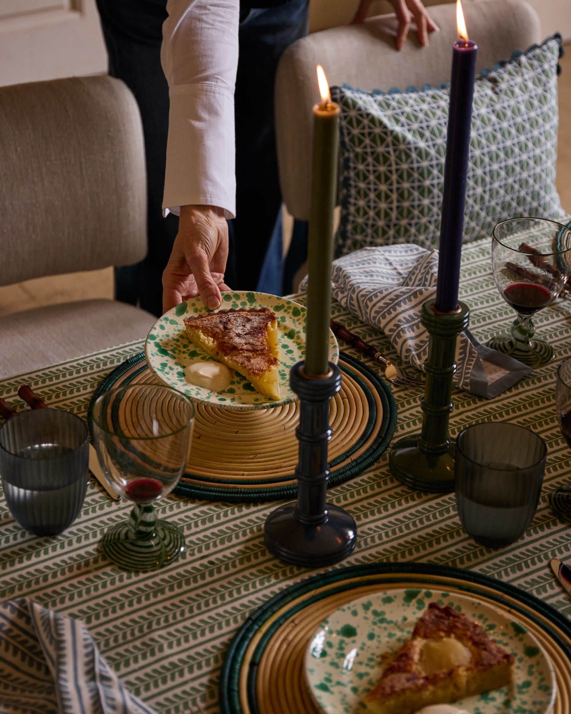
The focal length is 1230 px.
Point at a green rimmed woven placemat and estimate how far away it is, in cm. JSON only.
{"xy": [288, 481], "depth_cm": 143.1}
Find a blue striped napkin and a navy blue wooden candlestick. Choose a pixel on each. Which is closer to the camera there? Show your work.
Blue striped napkin: pixel (400, 310), depth ~ 168.4 cm
Navy blue wooden candlestick: pixel (311, 509), depth ~ 131.4 cm
Comparison: 131.4 < 168.4
Closer to the camera: navy blue wooden candlestick
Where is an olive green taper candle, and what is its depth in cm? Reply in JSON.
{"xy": [322, 230], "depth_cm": 117.1}
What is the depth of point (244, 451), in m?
1.475
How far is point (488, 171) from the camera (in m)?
2.425
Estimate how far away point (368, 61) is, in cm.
246.7
